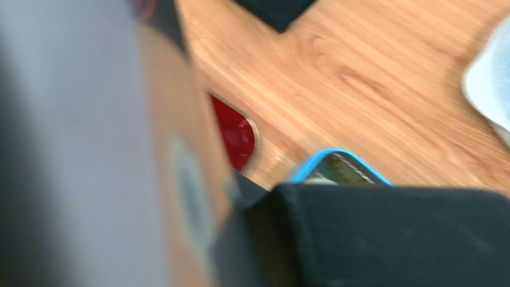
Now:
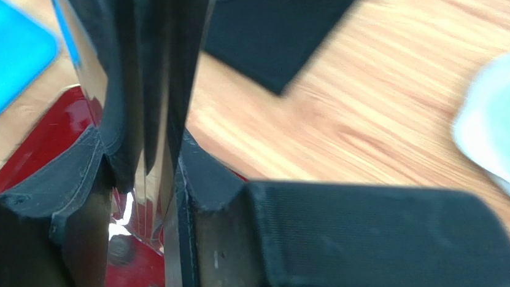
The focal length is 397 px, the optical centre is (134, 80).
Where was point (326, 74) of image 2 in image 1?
[335, 12]
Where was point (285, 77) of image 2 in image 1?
[290, 14]
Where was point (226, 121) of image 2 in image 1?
[221, 55]
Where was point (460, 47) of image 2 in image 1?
out of view
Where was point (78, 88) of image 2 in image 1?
hidden
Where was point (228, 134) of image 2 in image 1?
[222, 68]
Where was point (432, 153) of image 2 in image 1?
[435, 100]
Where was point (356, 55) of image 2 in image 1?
out of view
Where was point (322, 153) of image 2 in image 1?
[318, 94]
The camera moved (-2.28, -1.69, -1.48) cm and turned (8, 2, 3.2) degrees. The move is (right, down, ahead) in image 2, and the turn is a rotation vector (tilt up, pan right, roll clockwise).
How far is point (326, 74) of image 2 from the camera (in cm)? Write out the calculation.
In image 1: (335, 12)
Lens distortion: small
With the camera's turn undone = (335, 12) rotated by (-8, -2, -3.2) degrees = (312, 58)
Shift in y = 58 - 74 = -16 px
Pixels from centre = 58 - 80 = -22 px
Depth = (focal length * move down - pixels from centre * move ahead) / shift = (397 * (-1.69) - (-22) * (-1.48)) / (-16) = (-670.93 - 32.56) / (-16) = -703.49 / (-16) = 44.0 cm
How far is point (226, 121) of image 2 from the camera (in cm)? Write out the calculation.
In image 1: (221, 55)
Lens distortion: small
With the camera's turn undone = (221, 55) rotated by (-8, -2, -3.2) degrees = (207, 106)
Shift in x = 207 - 226 = -19 px
Pixels from centre = 207 - 134 = 73 px
Depth = (focal length * move right - pixels from centre * move ahead) / shift = (397 * (-2.28) - 73 * (-1.48)) / (-19) = (-905.16 - (-108.04)) / (-19) = -797.12 / (-19) = 42.0 cm
